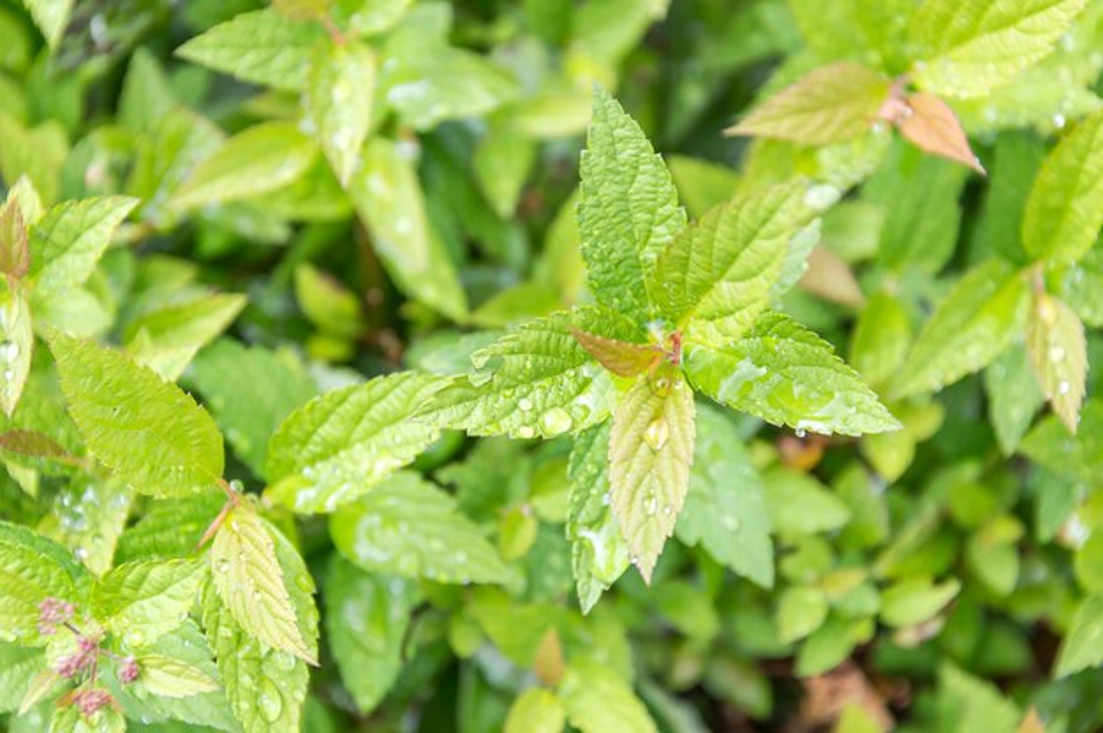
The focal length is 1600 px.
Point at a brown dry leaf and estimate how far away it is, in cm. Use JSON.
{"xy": [820, 106], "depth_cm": 32.4}
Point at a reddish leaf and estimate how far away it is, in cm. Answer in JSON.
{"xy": [619, 353], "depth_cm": 27.5}
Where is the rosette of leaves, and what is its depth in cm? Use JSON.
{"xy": [658, 344], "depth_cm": 28.5}
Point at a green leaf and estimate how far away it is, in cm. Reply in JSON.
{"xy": [624, 208], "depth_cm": 28.2}
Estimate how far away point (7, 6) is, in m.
0.397
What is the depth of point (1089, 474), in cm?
35.2
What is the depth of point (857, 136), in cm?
33.3
